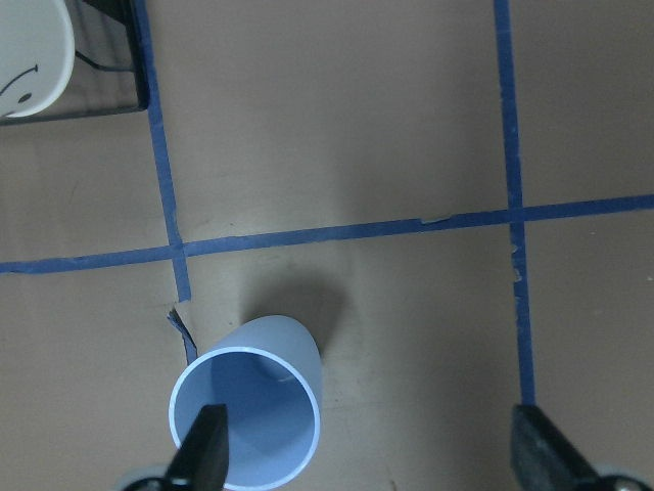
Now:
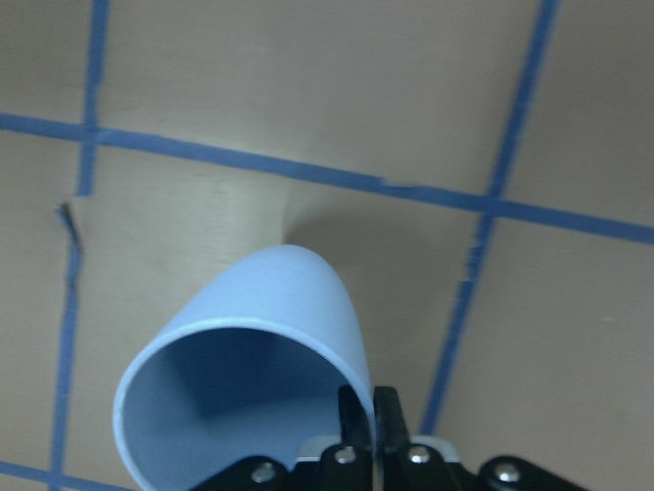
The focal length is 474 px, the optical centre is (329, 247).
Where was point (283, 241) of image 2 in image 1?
[354, 292]
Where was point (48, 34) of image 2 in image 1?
[128, 184]
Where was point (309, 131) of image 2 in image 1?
[351, 198]
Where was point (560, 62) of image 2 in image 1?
[539, 84]
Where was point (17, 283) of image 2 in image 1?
[149, 386]
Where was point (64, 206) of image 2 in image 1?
[173, 312]
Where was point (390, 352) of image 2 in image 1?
[470, 358]
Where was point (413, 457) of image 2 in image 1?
on the gripper
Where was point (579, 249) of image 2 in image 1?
[604, 227]
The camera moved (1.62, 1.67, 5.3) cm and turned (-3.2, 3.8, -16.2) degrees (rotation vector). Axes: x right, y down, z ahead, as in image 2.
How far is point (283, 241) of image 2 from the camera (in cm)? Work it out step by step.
Match in image 1: (354, 292)
Lens distortion: small
Corrected for the turn = (354, 292) rotated by (3.2, -3.8, 16.2) degrees = (313, 266)
Parallax in x = 313 − 283 = 30 px
Pixels from centre = 313 − 329 = -16 px
Depth = (focal length × move right − pixels from centre × move ahead) / parallax = (474 × 1.62 − (-16) × 5.3) / 30 = (767.88 − (-84.8)) / 30 = 852.68 / 30 = 28.4 cm
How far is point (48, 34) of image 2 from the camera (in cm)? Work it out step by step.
Match in image 1: (128, 184)
Lens distortion: small
Corrected for the turn = (128, 184) rotated by (3.2, -3.8, 16.2) degrees = (118, 94)
Parallax in x = 118 − 48 = 70 px
Pixels from centre = 118 − 329 = -211 px
Depth = (focal length × move right − pixels from centre × move ahead) / parallax = (474 × 1.62 − (-211) × 5.3) / 70 = (767.88 − (-1118.3)) / 70 = 1886.18 / 70 = 26.9 cm
